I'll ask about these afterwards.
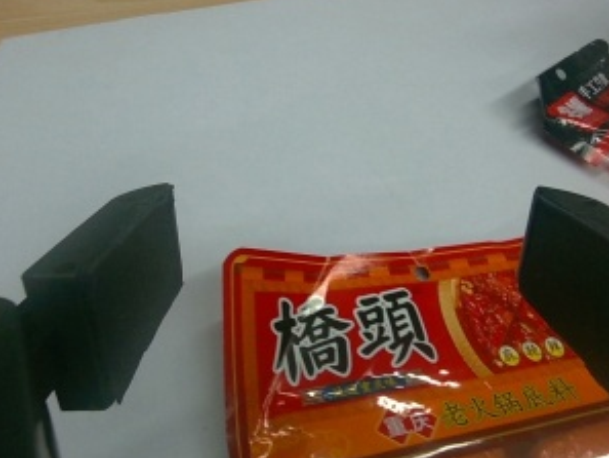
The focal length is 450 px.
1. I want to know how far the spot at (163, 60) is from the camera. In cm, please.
From the lens, the spot at (163, 60) is about 26.4 centimetres away.
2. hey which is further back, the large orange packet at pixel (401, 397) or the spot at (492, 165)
As for the large orange packet at pixel (401, 397) and the spot at (492, 165), the farther away is the spot at (492, 165).
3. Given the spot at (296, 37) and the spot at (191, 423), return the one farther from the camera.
In terms of distance to the camera, between the spot at (296, 37) and the spot at (191, 423) the larger belongs to the spot at (296, 37).
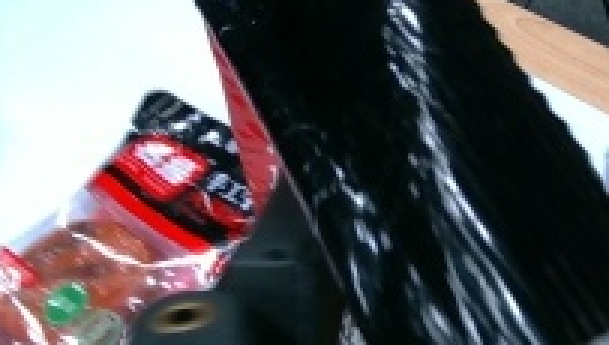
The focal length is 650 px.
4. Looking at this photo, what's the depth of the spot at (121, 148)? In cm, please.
The spot at (121, 148) sits 35.0 centimetres from the camera.
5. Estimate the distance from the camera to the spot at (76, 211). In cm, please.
From the viewpoint of this photo, the spot at (76, 211) is 32.3 centimetres away.
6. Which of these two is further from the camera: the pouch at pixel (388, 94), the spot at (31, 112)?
Given the pouch at pixel (388, 94) and the spot at (31, 112), the farther one from the lens is the spot at (31, 112).
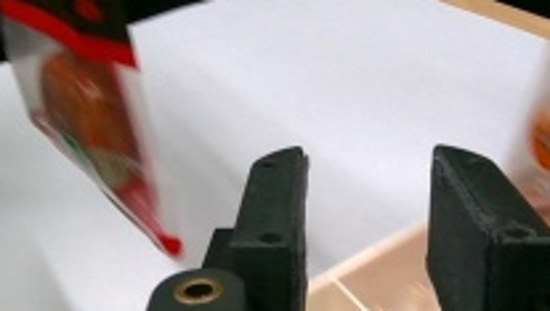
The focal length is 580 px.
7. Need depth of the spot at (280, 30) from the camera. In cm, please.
The z-distance from the camera to the spot at (280, 30) is 58.5 centimetres.
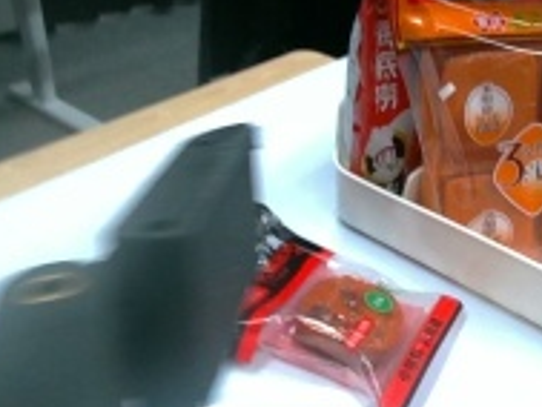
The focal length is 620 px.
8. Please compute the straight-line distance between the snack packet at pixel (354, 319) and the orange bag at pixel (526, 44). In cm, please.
Straight-line distance, the snack packet at pixel (354, 319) to the orange bag at pixel (526, 44): 19.2 centimetres.
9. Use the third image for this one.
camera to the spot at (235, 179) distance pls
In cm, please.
The distance from the camera to the spot at (235, 179) is 39.7 centimetres.
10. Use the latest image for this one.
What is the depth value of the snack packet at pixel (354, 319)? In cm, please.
The snack packet at pixel (354, 319) appears at a camera distance of 33.9 centimetres.
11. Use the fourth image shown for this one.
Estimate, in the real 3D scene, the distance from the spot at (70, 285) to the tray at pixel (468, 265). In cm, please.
In the real scene, the spot at (70, 285) and the tray at pixel (468, 265) are separated by 33.6 centimetres, point to point.
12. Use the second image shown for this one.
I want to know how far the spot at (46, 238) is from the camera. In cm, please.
The spot at (46, 238) appears at a camera distance of 30.7 centimetres.
